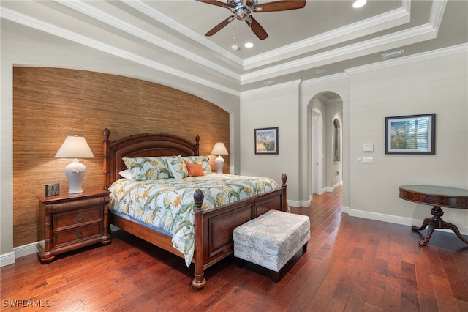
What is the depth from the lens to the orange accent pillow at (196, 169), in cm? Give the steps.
Opposite edges: (185, 161), (204, 174)
Physical size across the line of sight ~ 41.6 cm
Size in the image = sqrt((204 - 185)**2 + (174 - 161)**2) = 23 px
Focal length ~ 220 px
Distance = focal length * physical size / size in the image = 220 * 41.6 / 23 = 397.9 cm
